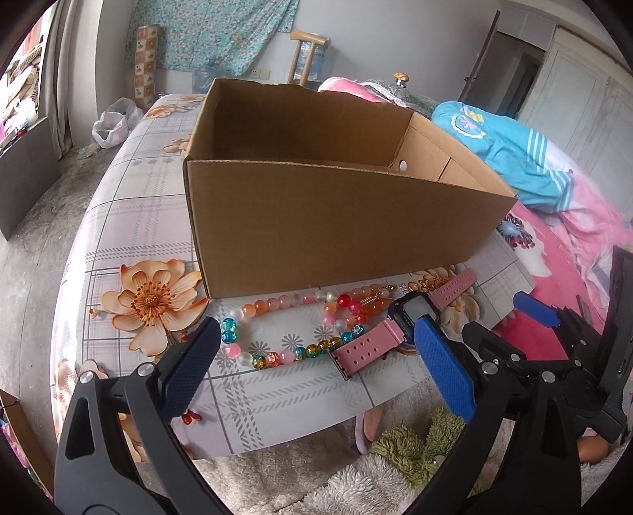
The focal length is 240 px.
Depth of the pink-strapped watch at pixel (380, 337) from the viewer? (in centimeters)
17.0 centimeters
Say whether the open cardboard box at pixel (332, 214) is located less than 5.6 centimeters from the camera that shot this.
No
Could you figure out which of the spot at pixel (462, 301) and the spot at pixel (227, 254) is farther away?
The spot at pixel (462, 301)
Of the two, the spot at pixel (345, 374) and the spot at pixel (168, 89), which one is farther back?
The spot at pixel (168, 89)
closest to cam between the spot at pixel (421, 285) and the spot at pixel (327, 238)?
The spot at pixel (327, 238)
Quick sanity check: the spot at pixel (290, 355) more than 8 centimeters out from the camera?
Yes
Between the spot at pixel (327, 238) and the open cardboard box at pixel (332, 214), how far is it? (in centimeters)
2.1 centimeters
